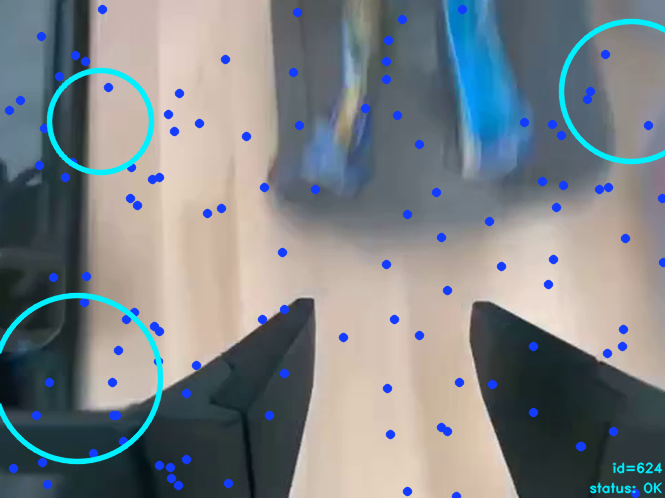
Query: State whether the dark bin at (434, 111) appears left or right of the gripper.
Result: Right.
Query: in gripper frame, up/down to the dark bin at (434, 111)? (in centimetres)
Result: Up 4.0 cm.
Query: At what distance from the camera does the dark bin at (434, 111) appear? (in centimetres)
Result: 25.8 cm.
